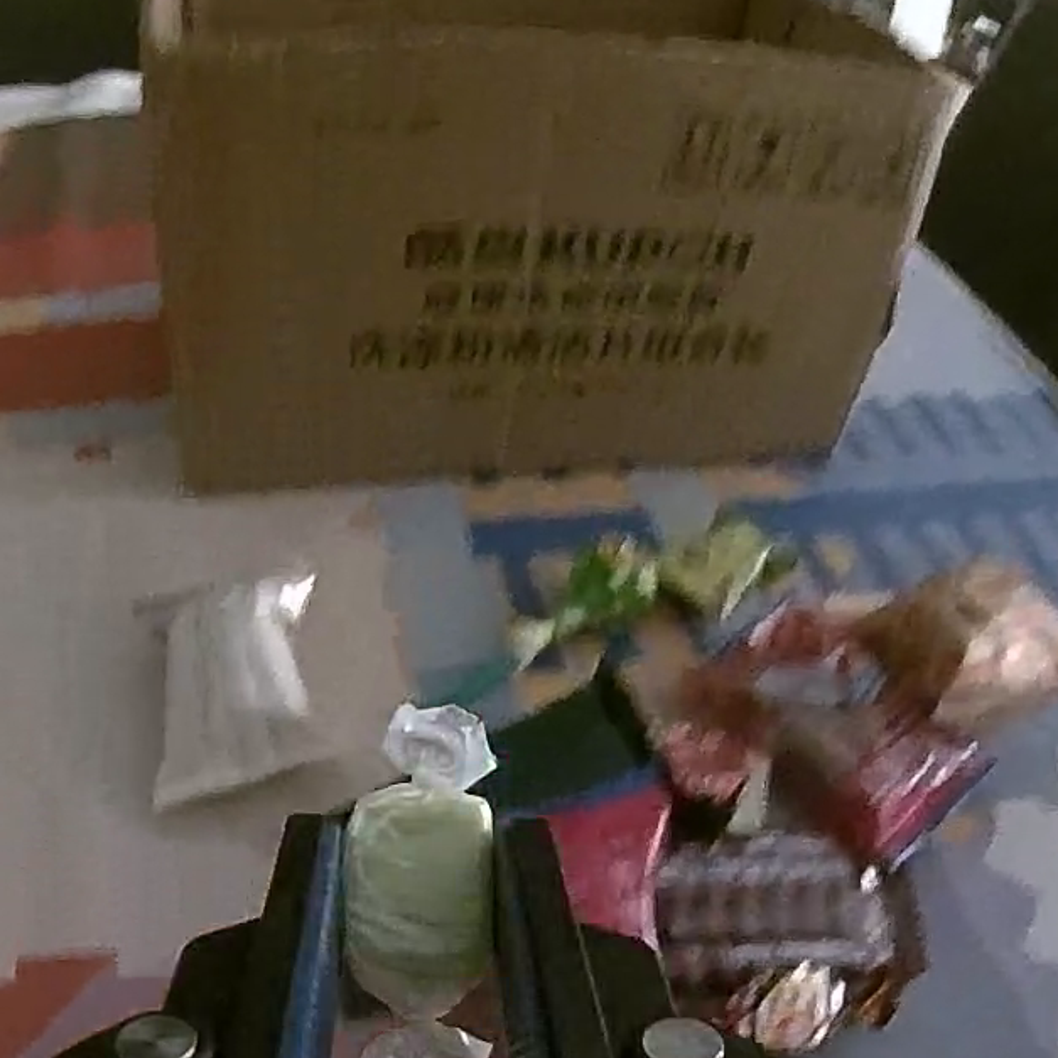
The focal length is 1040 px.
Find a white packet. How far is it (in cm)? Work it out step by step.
Pixel: (237, 690)
Opposite edges: (223, 582), (243, 789)
Span in the image = sqrt((243 - 223)**2 + (789 - 582)**2) = 208 px
Physical span ~ 5.3 cm
Depth = focal length * physical span / span in the image = 1040 * 5.3 / 208 = 26.5 cm
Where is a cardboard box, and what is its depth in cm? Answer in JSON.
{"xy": [490, 203], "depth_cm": 26.3}
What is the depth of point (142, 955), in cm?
22.2
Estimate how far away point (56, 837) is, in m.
0.242
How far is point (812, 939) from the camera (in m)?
0.221
